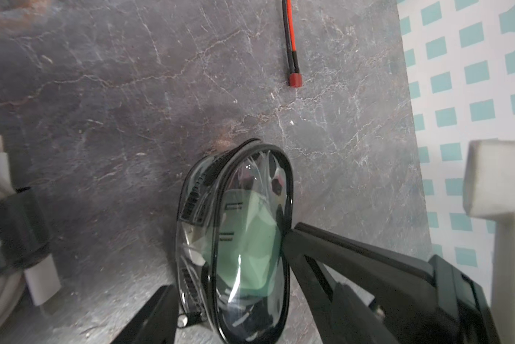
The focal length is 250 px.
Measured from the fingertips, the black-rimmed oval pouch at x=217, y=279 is 1.1 in away.
